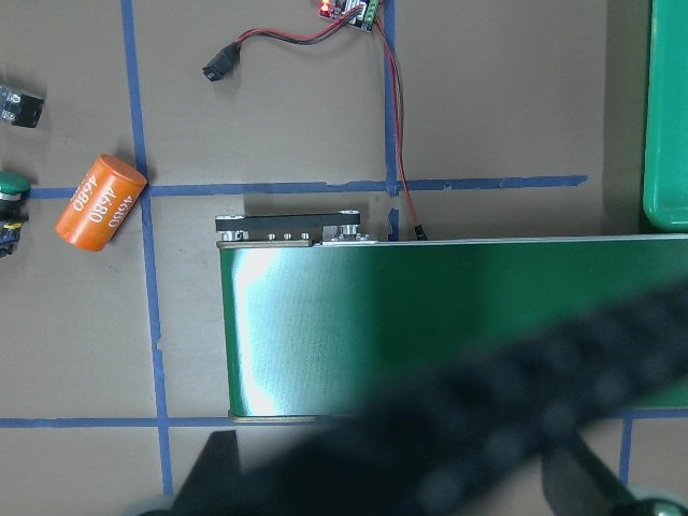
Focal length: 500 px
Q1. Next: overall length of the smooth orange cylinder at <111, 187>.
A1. About 0.088 m, I think.

